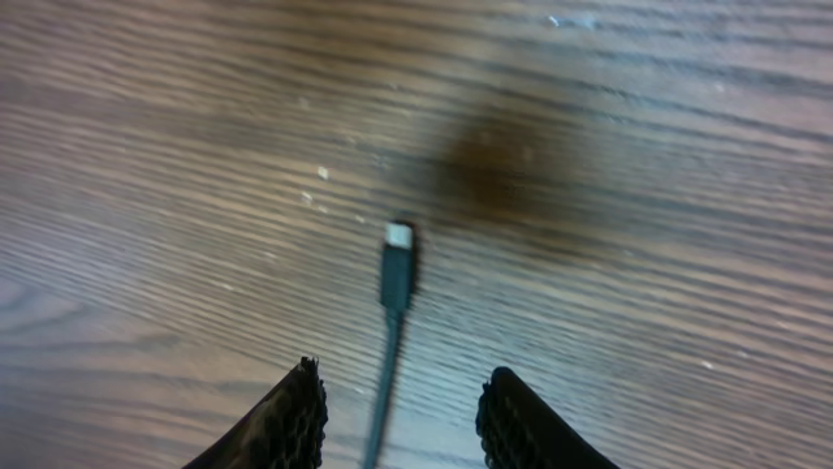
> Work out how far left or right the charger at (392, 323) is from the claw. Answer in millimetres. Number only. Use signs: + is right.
-7
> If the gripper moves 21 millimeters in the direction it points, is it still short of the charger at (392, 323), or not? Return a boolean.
true
